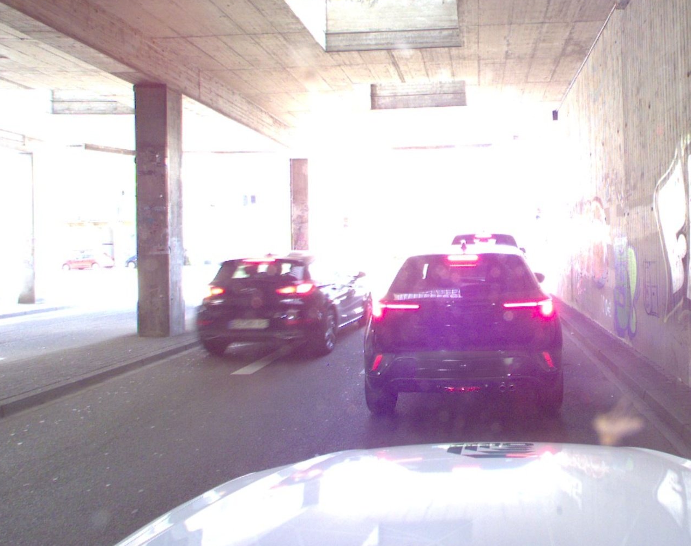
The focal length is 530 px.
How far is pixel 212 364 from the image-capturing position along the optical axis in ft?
25.0

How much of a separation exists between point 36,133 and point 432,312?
1638 centimetres

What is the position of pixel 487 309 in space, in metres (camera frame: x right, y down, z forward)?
(1.20, 0.31, 4.24)

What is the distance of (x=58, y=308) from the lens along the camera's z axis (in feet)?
58.8

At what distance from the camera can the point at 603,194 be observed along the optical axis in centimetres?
787

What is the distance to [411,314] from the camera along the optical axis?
4.55 m

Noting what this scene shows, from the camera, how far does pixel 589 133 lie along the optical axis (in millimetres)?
8758

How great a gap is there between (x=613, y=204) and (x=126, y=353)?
23.7ft

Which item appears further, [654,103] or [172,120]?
[172,120]

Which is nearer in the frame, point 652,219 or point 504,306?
point 504,306

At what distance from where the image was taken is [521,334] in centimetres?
436

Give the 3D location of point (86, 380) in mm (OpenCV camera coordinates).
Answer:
(-2704, 1156, 6969)

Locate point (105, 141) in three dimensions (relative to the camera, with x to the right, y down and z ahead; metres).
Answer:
(-6.81, -4.00, 18.33)

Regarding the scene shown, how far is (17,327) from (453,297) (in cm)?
1203

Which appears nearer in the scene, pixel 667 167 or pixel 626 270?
pixel 667 167

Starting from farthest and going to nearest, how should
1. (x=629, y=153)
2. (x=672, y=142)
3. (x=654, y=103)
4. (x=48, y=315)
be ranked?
(x=48, y=315)
(x=629, y=153)
(x=654, y=103)
(x=672, y=142)

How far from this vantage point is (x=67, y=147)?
19500 mm

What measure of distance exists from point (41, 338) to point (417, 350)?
901cm

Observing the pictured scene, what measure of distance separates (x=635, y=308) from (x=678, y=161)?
2.31m

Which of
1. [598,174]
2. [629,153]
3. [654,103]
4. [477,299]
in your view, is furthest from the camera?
[598,174]

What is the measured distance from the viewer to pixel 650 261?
5.64 meters

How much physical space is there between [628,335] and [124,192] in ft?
178

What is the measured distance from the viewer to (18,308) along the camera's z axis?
1767cm
